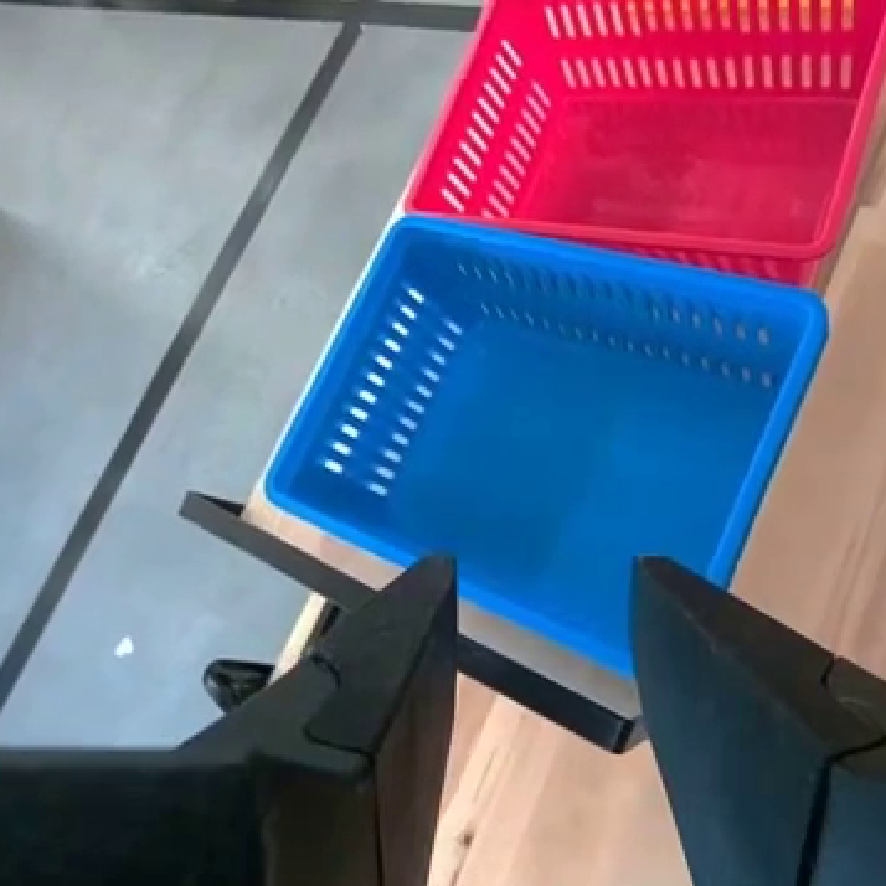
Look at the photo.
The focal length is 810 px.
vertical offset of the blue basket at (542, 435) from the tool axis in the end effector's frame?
0.045 m down
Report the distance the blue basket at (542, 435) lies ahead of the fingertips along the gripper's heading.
roughly 0.201 m
